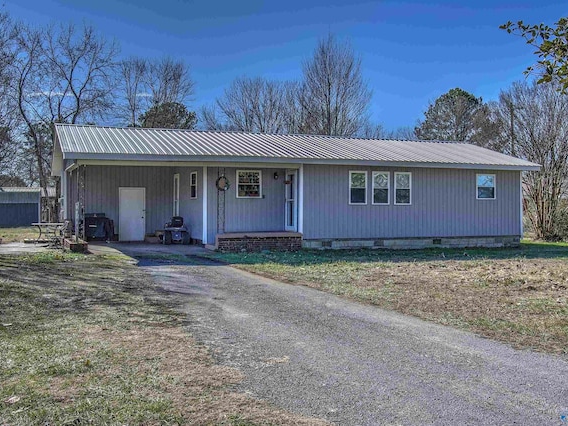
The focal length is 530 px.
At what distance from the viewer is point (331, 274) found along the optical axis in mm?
10097

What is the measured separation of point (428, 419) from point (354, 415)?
0.46 m

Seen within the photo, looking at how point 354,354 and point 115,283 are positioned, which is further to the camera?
point 115,283

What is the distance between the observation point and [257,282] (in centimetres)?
910

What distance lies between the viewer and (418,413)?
343 cm

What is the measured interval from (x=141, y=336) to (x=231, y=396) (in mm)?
1857

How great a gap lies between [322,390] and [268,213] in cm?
1179

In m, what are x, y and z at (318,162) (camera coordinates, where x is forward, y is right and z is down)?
(14.81, 0.96, -1.41)

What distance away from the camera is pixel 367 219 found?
1574 cm

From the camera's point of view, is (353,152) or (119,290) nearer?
(119,290)

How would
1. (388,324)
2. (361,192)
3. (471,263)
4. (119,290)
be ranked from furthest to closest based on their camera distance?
1. (361,192)
2. (471,263)
3. (119,290)
4. (388,324)

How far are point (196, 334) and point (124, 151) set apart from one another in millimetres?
9150

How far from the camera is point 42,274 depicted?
9203 millimetres

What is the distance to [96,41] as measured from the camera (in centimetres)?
3236

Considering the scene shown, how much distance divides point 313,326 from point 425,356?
57.8 inches

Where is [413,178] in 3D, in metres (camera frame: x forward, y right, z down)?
(16.30, 3.96, -1.06)

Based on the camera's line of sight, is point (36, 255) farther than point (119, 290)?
Yes

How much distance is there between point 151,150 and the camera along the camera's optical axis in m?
14.0

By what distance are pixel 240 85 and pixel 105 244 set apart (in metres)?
21.9

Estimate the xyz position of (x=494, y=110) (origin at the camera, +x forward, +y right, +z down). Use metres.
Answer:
(29.98, 11.84, -5.77)

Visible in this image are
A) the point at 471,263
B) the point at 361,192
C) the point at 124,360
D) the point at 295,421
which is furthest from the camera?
the point at 361,192

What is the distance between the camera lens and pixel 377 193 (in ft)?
52.2

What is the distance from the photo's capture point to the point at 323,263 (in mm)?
11902
